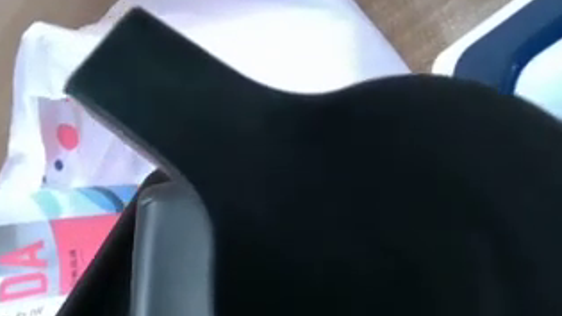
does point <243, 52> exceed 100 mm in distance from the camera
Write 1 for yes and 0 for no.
1
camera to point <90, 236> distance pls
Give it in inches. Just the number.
9.3
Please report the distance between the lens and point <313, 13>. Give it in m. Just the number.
0.207
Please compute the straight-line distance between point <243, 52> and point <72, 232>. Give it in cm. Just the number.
9.9
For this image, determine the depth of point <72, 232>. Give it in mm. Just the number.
230
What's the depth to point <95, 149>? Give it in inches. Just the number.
12.0
